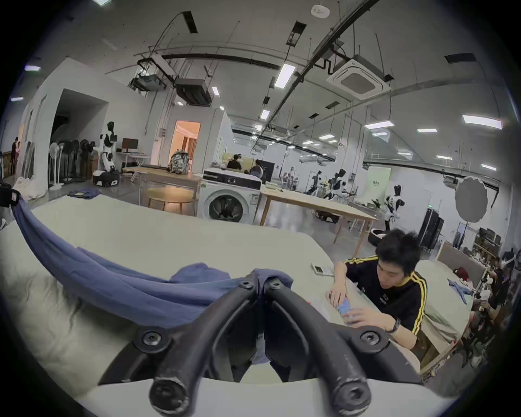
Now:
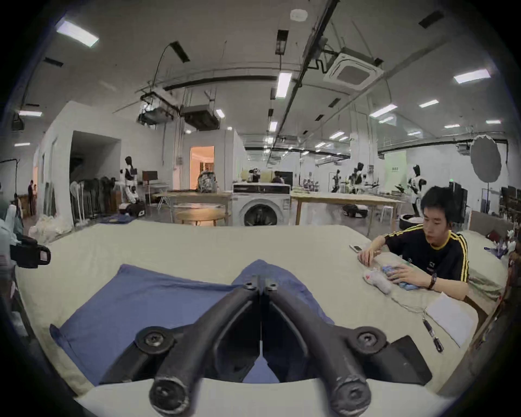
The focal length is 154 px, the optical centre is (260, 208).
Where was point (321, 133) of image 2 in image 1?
[312, 131]
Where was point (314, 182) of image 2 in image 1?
[293, 177]
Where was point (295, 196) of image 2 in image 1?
[265, 193]
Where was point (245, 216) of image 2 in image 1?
[211, 204]
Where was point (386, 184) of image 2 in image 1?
[364, 195]
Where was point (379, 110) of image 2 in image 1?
[375, 124]
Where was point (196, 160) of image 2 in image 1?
[180, 134]
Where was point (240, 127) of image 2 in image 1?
[232, 109]
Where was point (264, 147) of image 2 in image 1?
[252, 133]
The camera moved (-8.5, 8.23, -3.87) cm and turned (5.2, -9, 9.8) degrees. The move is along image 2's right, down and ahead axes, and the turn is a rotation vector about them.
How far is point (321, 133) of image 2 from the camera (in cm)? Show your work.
Match in image 1: (312, 131)
Lens distortion: too large to triangulate
Depth ≈ 728.5 cm
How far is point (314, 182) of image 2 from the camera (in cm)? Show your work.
Match in image 1: (293, 177)
Lens distortion: small
Corrected for the turn = (293, 177) rotated by (-5.2, 9, -9.8) degrees = (314, 183)
Disparity in y = 183 − 182 = 1 px, too small to triangulate
Depth ≈ 757.5 cm
